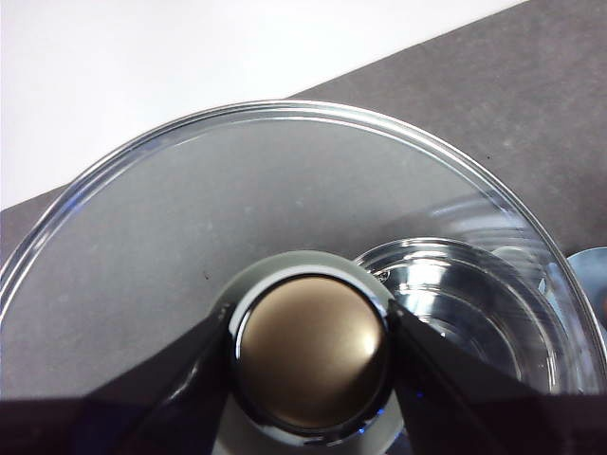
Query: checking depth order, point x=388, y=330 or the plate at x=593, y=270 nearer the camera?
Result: point x=388, y=330
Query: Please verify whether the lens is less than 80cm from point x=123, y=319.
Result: yes
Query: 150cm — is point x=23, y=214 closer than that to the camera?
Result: yes
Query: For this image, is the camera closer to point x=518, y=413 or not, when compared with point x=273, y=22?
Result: yes
